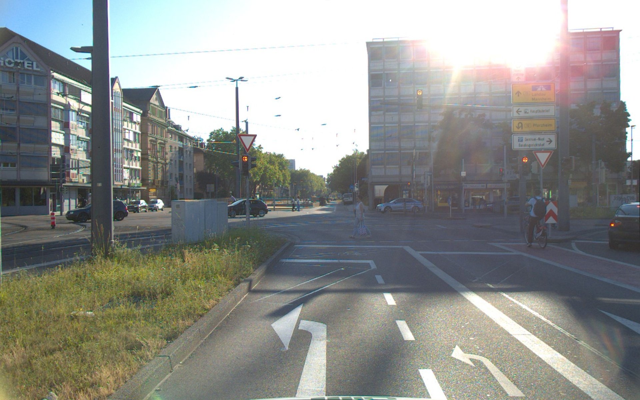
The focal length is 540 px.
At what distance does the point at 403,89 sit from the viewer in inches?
2577

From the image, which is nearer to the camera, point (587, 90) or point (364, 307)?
point (364, 307)

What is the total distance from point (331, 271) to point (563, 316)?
517cm

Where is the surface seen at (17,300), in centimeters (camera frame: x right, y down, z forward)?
(-425, 137, 745)

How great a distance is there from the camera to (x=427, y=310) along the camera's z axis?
744 centimetres

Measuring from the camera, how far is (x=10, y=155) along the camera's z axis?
6135 centimetres

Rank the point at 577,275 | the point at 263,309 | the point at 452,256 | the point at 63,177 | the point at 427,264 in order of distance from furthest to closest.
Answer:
1. the point at 63,177
2. the point at 452,256
3. the point at 427,264
4. the point at 577,275
5. the point at 263,309

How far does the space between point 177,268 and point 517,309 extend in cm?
537

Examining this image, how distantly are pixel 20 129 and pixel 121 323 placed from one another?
65626mm

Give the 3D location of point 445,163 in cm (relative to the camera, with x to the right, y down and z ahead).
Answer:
(1367, -360, 6132)

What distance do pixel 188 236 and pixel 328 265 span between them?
12.5 feet

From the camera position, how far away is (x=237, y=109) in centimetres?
6014

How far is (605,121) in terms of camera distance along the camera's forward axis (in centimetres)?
5771

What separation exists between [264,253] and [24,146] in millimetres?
60059

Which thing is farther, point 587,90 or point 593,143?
point 587,90

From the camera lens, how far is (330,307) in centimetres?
762

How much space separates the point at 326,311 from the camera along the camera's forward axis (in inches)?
289

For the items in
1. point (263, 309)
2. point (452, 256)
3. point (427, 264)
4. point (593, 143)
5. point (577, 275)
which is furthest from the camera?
point (593, 143)

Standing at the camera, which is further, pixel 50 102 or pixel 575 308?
pixel 50 102

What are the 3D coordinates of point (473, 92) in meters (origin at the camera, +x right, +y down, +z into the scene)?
(17.78, -11.87, 64.51)

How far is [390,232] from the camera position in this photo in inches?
928

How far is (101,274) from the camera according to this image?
9559 mm

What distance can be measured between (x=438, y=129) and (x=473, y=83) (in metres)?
9.19
